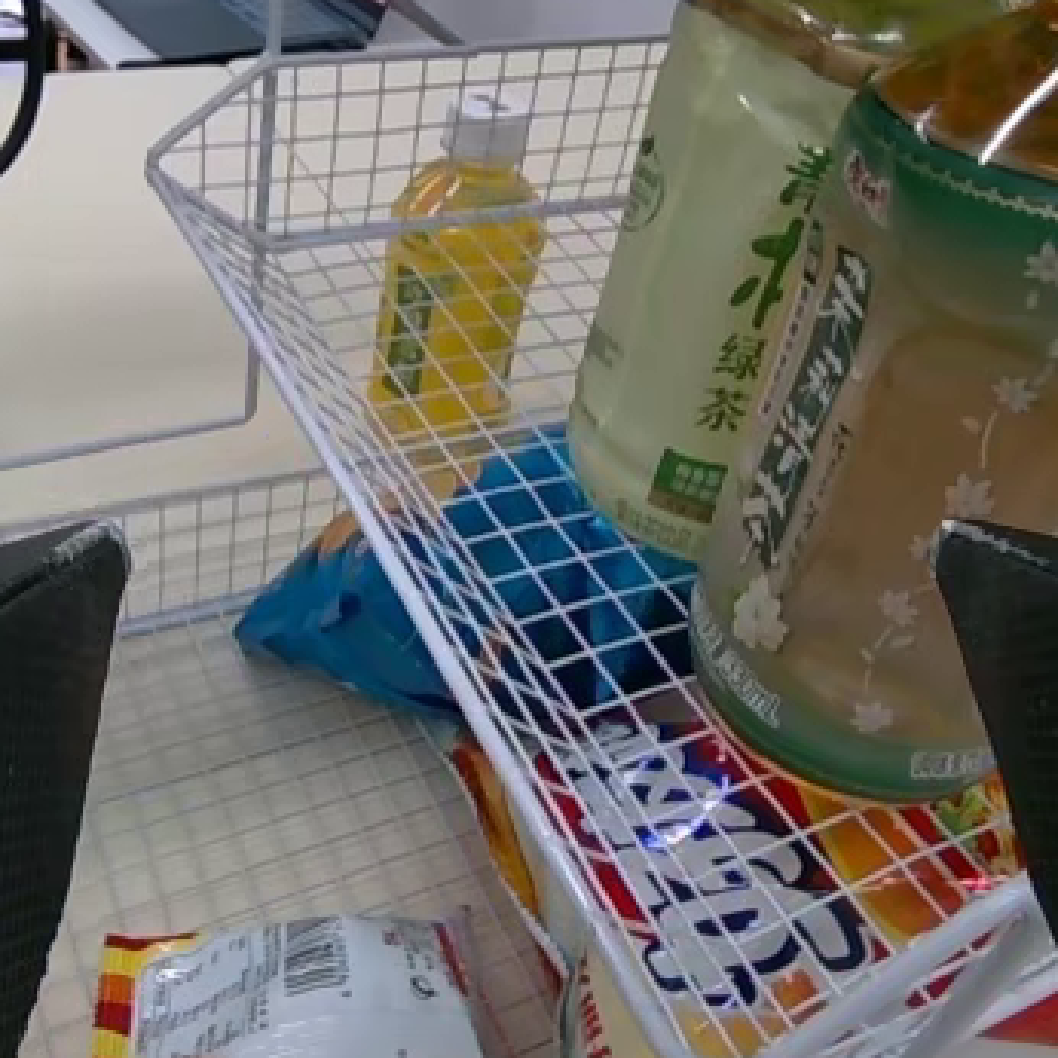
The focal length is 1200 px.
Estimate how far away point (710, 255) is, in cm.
21.2
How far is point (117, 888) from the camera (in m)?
0.324
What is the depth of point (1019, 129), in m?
0.143
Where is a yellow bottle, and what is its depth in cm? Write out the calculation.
Pixel: (457, 276)
Edge pixels: (385, 263), (530, 282)
Span in pixels = sqrt((530 - 385)^2 + (282 - 263)^2) = 146 px
Actual span: about 5.3 cm
Distance from the camera = focal length * actual span / span in pixels = 1200 * 5.3 / 146 = 43.6 cm
